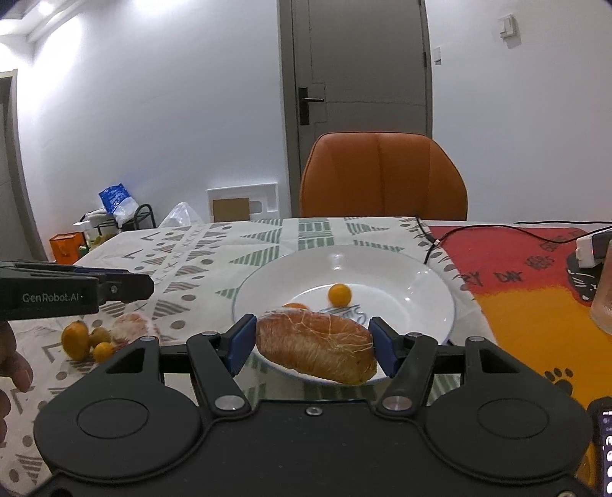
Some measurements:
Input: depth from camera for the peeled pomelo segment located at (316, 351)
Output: 0.12 m
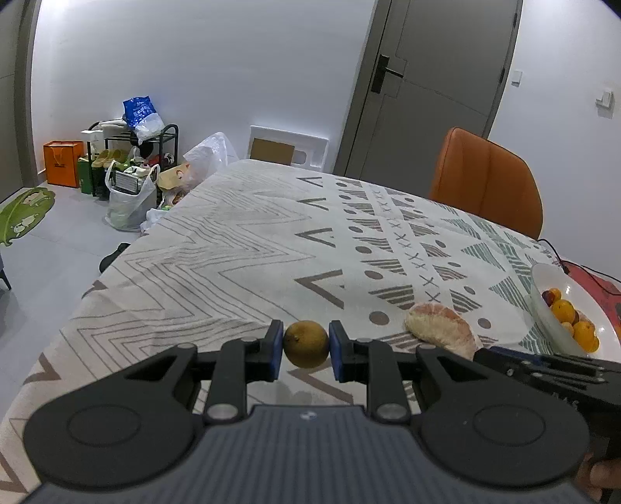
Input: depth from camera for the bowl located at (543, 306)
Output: 0.25 m
